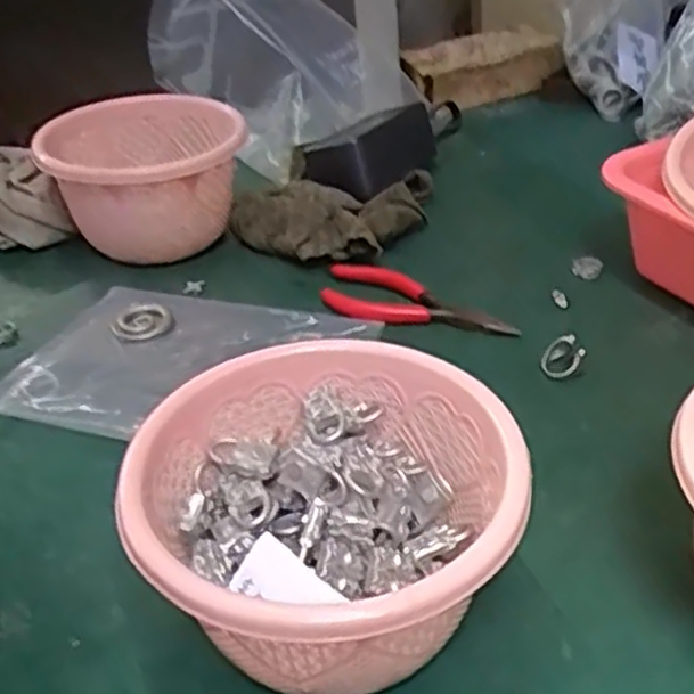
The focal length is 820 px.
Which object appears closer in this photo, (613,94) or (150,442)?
(150,442)

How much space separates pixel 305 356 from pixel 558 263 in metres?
0.268

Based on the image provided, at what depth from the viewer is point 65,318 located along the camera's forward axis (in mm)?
537

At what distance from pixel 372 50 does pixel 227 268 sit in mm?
289

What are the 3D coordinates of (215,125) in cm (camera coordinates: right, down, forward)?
(-10.0, -16.9, 62.8)

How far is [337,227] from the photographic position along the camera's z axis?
578 mm

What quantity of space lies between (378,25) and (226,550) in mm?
548

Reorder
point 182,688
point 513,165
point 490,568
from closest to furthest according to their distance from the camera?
point 490,568 < point 182,688 < point 513,165

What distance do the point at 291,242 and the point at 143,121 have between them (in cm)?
15.5

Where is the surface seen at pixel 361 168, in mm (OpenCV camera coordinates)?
(11, -133, 610)

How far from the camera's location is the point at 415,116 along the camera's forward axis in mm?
684

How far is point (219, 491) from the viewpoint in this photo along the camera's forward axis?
0.351 metres

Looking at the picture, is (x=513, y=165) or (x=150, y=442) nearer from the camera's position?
(x=150, y=442)

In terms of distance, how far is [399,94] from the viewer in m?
0.805

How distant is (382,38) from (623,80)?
236 millimetres

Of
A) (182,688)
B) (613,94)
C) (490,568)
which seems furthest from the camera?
(613,94)

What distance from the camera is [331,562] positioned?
0.319 m

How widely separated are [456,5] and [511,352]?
2.373 meters

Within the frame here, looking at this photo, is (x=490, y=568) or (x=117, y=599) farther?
(x=117, y=599)

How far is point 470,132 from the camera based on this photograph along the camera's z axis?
752 mm

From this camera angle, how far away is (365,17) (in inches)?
28.69

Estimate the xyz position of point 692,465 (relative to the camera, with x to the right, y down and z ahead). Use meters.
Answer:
(0.126, 0.043, 0.298)

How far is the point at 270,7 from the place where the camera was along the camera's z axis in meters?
0.726
